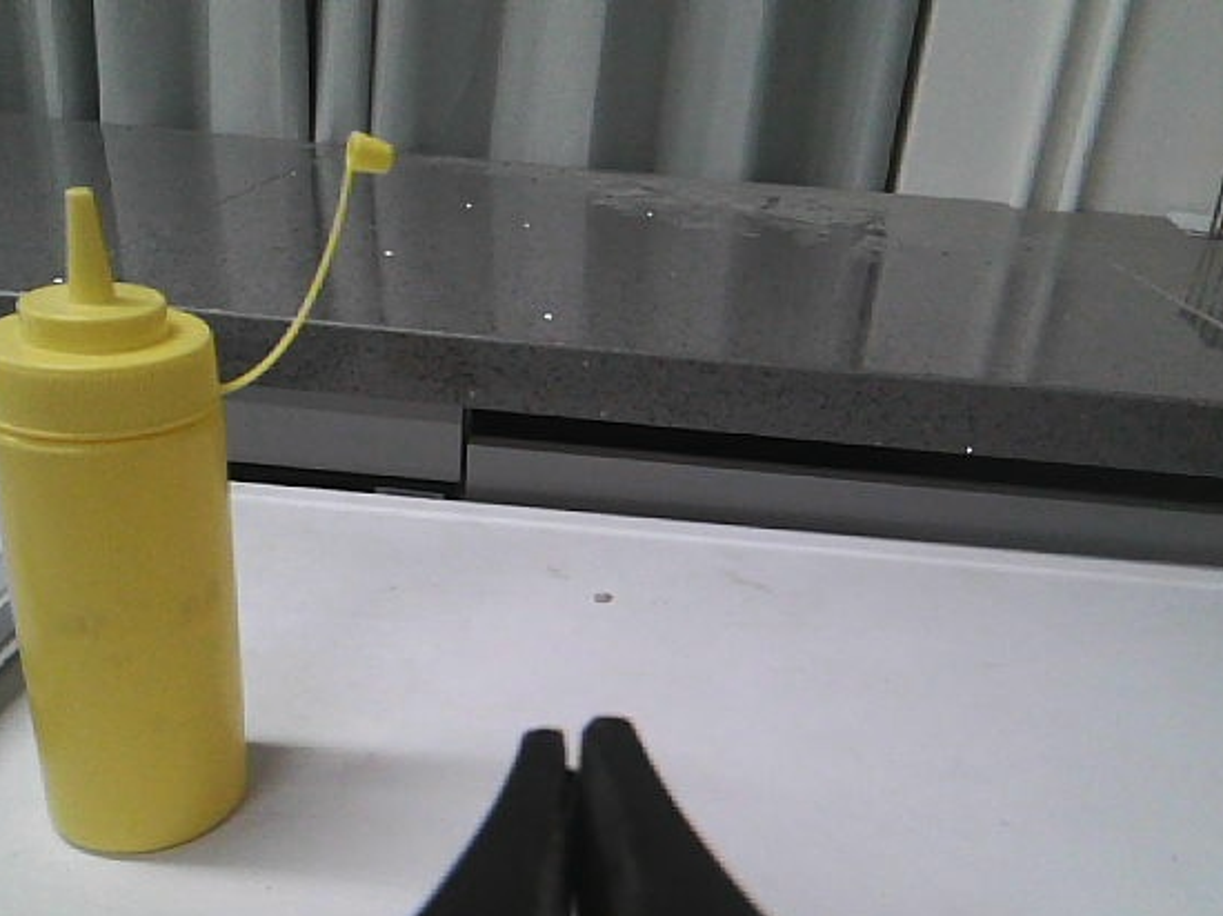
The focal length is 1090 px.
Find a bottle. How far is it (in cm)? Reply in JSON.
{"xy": [101, 394], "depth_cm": 28.4}
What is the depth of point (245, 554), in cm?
53.5
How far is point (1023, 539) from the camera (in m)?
0.605
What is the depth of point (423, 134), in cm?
113.5
